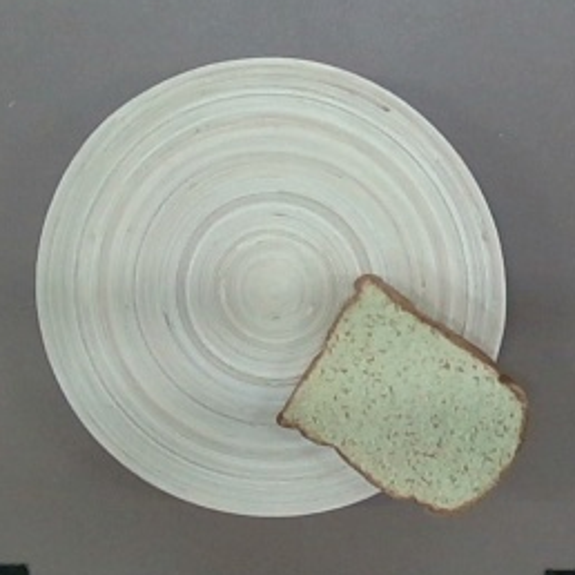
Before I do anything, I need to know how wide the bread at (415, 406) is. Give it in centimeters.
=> Around 13.9 centimeters, I'd say.
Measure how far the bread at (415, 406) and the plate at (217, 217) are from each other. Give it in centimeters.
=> Best guess: 17.9 centimeters.
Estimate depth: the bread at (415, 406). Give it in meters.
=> Estimated at 0.553 meters.
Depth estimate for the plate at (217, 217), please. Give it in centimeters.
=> Around 57.0 centimeters.
